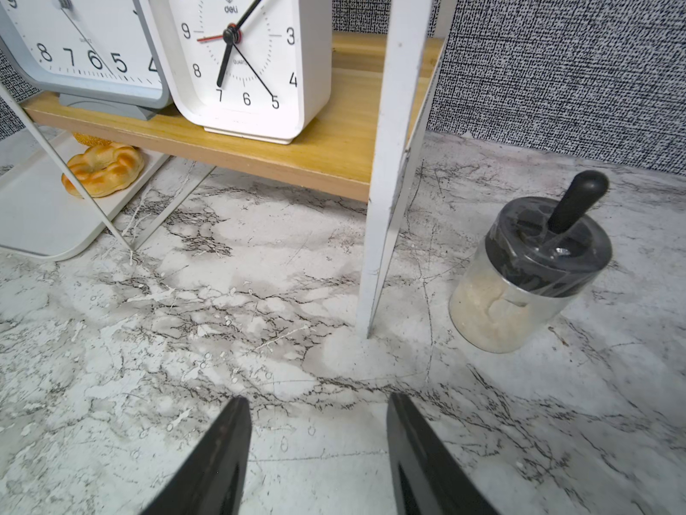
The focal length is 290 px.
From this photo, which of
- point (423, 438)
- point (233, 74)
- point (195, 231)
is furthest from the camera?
point (195, 231)

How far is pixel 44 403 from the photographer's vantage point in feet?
0.74

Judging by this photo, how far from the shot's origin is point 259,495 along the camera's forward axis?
0.657 ft

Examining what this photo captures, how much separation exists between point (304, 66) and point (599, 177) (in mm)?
164

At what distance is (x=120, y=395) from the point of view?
0.23m

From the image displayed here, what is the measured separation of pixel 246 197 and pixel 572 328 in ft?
1.24

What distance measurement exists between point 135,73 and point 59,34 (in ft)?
0.19

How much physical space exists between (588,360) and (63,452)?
1.407 feet

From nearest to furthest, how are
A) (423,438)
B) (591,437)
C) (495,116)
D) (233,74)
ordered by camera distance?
(423,438) → (233,74) → (591,437) → (495,116)

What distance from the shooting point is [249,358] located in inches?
10.06

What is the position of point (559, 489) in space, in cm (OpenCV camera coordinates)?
(14.4, 14.5, 21.1)

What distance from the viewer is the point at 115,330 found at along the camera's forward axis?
0.27m

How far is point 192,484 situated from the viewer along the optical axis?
60 mm

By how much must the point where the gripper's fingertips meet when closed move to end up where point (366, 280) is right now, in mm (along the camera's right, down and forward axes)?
(23, -34, 100)

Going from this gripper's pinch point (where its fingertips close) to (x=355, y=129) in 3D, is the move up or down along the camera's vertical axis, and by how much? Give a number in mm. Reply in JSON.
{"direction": "up", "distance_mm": 120}

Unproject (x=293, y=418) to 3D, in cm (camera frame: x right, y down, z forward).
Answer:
(-4.1, 11.9, 22.9)

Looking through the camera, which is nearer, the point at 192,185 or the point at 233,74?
the point at 233,74

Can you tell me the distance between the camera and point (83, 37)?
6.55 inches

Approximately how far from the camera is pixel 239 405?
0.09 m

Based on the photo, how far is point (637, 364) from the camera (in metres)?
0.26

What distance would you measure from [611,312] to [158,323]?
43.1cm

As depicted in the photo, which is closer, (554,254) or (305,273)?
(554,254)

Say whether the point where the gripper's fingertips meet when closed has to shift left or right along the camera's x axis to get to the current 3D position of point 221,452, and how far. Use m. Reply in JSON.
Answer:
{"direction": "left", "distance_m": 0.022}

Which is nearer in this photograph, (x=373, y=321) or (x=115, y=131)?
(x=115, y=131)

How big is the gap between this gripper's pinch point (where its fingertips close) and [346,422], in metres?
0.15

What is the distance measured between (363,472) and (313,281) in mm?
159

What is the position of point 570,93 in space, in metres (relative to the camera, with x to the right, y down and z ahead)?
(0.311, -0.210, 0.420)
